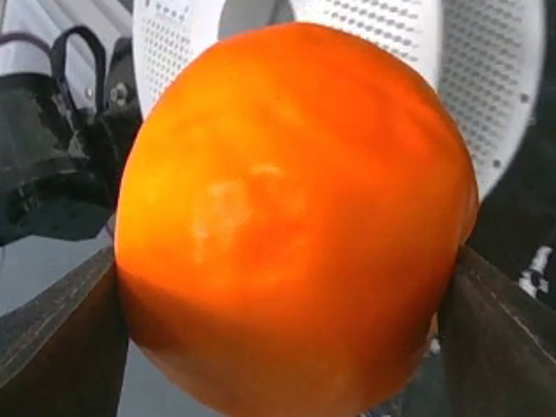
From the viewpoint of this photo, the orange near x=296, y=215 is 0.12 metres away.
The range from the camera to point x=368, y=287 is 0.12 metres.
The camera sees point x=150, y=160 at a depth of 0.13 metres.
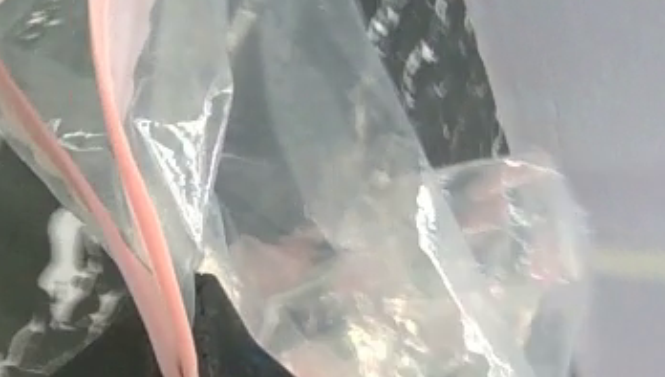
From the viewpoint of this photo, point x=142, y=332 is 0.11 metres away.
The range from the camera to point x=545, y=87 is 0.65 metres.
The camera sees point x=360, y=37 at a depth of 0.44 metres.
